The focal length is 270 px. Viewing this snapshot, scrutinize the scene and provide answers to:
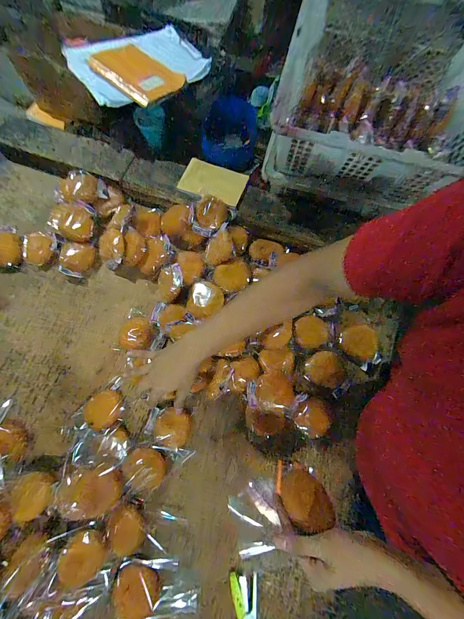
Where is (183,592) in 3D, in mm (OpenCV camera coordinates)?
(-89, 518, 459)

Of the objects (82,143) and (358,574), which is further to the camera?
(82,143)

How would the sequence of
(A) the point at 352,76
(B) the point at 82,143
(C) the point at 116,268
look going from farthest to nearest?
(B) the point at 82,143, (C) the point at 116,268, (A) the point at 352,76

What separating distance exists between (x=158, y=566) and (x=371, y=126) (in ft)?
2.967

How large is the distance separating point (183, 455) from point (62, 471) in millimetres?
238

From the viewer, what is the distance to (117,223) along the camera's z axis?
2.203ft

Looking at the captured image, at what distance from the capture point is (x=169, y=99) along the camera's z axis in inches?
27.90

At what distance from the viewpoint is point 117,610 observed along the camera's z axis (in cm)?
44.8

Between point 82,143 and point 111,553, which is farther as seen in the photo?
point 82,143

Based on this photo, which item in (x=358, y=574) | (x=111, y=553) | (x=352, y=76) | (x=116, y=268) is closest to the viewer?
(x=358, y=574)

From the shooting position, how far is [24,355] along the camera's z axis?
0.611 m

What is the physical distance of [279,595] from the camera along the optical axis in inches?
19.39

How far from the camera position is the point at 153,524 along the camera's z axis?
490 millimetres

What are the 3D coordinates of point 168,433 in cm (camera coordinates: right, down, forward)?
(-13.6, 26.7, 55.2)

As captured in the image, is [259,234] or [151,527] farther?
[259,234]

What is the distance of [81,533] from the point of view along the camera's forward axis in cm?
45.8

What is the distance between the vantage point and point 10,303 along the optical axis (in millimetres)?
653

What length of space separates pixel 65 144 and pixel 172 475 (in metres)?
0.896

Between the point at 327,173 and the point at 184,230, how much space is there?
347mm

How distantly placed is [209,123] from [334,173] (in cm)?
40.3

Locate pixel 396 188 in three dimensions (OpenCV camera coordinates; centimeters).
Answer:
(32.1, -23.6, 55.5)

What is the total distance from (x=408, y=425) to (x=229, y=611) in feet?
1.612

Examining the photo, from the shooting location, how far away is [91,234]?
67.2 cm
